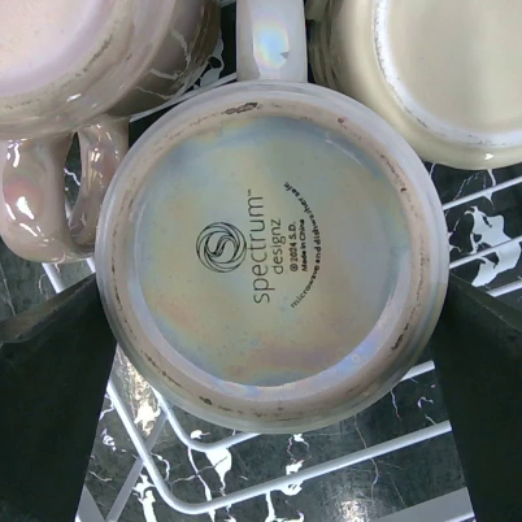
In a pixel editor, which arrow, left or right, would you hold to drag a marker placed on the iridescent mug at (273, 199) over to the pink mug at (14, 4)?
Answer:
Left.
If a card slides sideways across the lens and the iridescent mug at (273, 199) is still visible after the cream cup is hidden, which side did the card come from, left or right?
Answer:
Right.
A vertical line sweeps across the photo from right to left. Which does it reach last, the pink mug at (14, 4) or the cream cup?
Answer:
The pink mug.
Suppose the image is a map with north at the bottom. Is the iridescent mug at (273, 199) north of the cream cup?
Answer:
Yes.
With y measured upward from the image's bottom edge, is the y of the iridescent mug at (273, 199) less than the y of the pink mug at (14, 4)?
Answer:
Yes.
